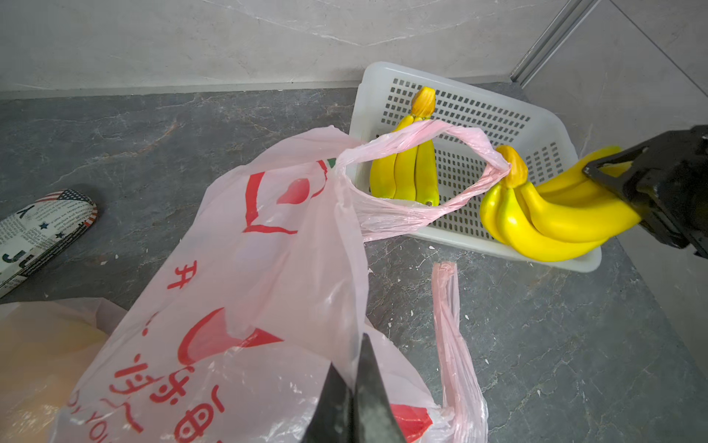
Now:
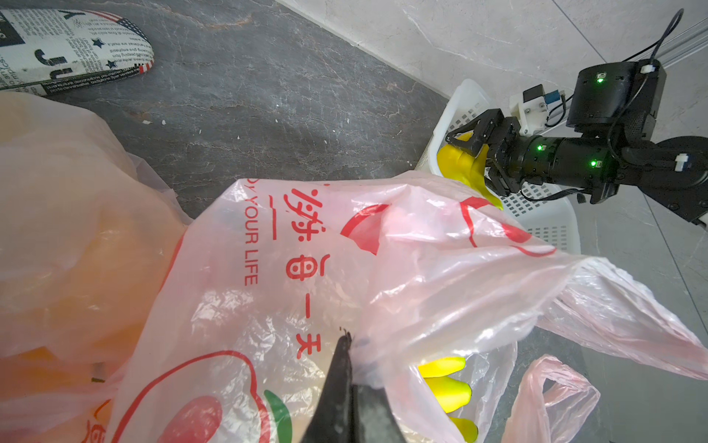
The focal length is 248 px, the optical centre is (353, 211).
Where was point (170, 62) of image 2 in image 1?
[114, 202]
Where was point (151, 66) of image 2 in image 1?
[95, 216]
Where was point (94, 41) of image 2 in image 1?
[41, 226]
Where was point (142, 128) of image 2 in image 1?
[101, 270]
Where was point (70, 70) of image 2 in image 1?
[31, 256]
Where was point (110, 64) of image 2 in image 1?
[59, 236]
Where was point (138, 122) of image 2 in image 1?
[97, 266]
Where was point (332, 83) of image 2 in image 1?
[264, 141]
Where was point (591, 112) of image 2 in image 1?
moved
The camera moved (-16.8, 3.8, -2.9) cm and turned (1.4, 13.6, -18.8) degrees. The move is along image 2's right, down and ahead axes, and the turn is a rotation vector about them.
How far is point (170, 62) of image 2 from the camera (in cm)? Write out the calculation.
Same point in image 1: (114, 202)
Lens distortion: small, but non-square pixels can throw off triangulation
Depth by eye: about 28.7 cm
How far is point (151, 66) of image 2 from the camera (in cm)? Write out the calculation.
Same point in image 1: (95, 216)
Lens distortion: small, but non-square pixels can throw off triangulation
Depth by eye: about 26.4 cm
